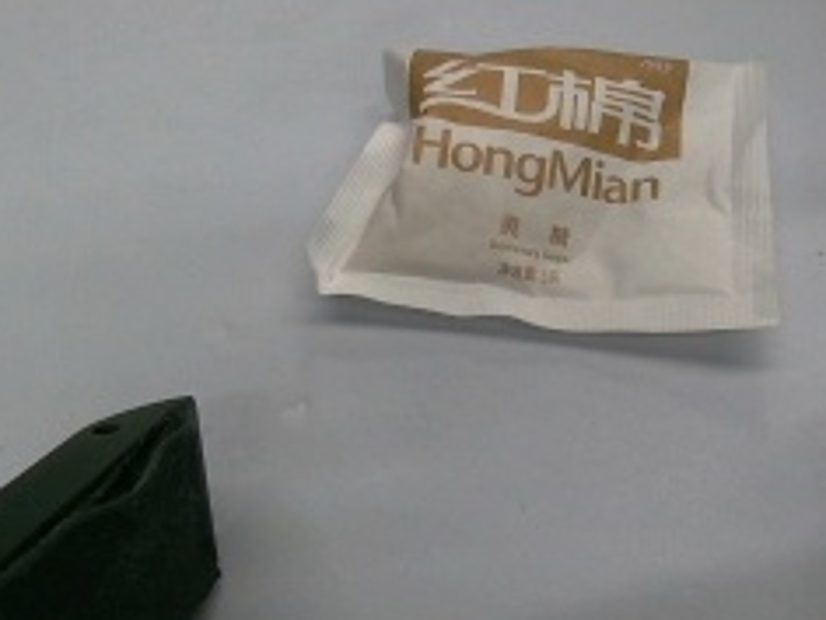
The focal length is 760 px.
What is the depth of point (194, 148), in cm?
12.8
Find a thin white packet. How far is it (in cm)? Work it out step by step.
Position in the image: (551, 201)
Edges: (341, 190), (768, 190)
Span in pixels = 768 - 341 = 427 px
True span: about 6.4 cm
Distance = focal length * true span / span in pixels = 760 * 6.4 / 427 = 11.4 cm
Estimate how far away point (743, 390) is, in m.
0.11
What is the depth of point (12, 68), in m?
0.14
